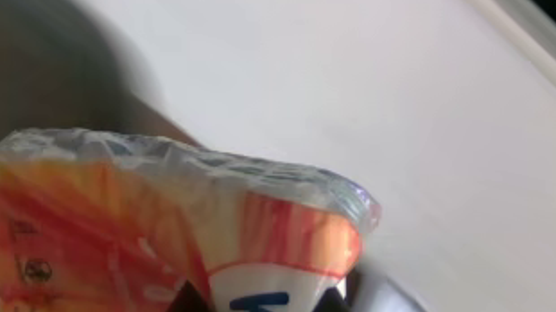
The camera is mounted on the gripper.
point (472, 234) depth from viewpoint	0.669m
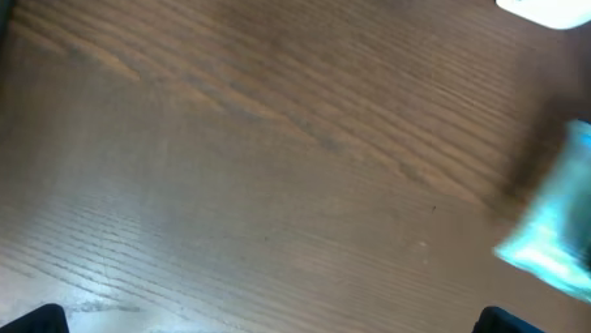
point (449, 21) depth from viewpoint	0.412m
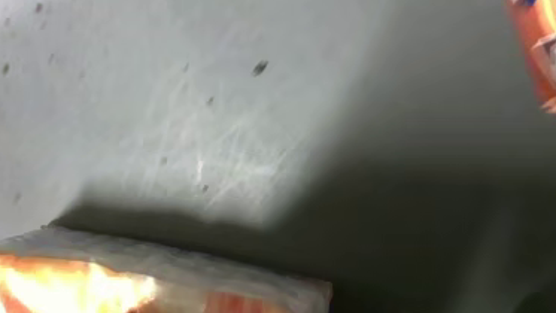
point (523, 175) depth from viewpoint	0.085m
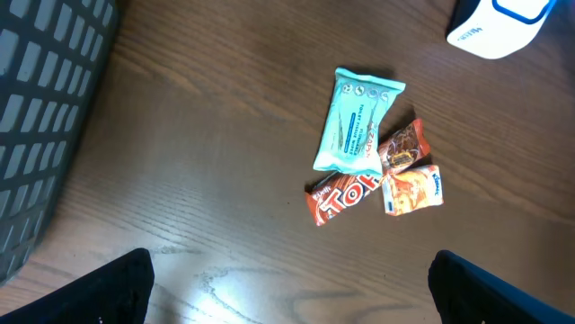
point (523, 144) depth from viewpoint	0.433m
